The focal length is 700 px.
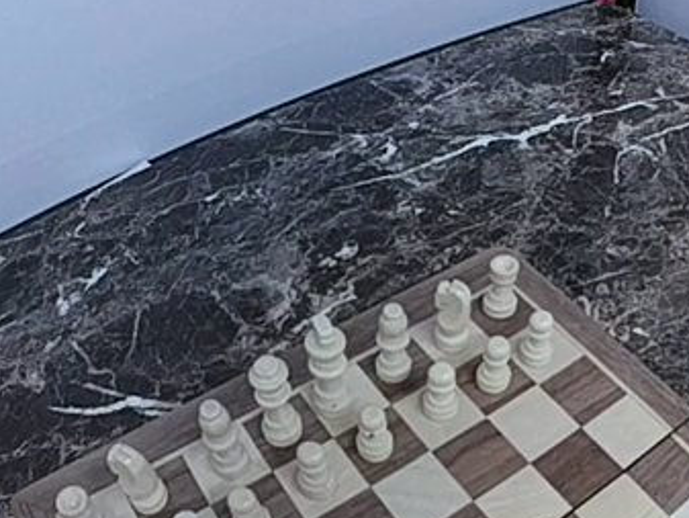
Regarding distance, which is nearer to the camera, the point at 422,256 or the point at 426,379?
the point at 426,379

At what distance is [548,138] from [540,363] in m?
0.24

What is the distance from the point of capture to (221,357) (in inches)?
14.53

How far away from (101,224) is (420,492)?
0.970 feet

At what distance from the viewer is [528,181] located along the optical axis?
46.2 centimetres

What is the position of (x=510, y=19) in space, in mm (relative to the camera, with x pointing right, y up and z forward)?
(168, 251, 690)

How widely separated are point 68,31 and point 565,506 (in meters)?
0.42

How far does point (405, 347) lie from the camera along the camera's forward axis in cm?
30.3

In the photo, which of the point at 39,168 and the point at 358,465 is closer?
the point at 358,465

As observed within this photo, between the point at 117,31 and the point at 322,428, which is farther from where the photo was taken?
the point at 117,31

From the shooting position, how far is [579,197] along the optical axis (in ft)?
1.47

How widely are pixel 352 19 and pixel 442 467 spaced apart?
1.363ft

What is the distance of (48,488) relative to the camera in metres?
0.29

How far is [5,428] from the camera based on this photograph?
0.34 m

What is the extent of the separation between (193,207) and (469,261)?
0.20 metres

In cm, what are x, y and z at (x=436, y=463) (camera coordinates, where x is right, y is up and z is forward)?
(3.8, -8.6, 28.5)

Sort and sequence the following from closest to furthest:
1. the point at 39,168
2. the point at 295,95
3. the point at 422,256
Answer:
the point at 422,256
the point at 39,168
the point at 295,95

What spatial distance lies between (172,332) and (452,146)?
239 millimetres

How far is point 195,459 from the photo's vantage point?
11.63 inches

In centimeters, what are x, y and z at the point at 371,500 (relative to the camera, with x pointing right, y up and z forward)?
(1.0, -9.8, 27.5)

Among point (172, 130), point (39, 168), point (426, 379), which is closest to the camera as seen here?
point (426, 379)

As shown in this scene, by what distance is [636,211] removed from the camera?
43.4 centimetres

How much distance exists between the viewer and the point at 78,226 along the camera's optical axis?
0.46m
